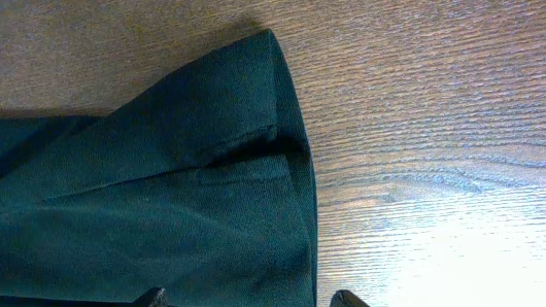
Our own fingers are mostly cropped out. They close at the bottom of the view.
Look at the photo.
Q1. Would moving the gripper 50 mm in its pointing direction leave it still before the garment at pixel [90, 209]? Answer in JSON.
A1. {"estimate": true}

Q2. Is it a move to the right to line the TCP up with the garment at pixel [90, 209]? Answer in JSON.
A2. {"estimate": false}

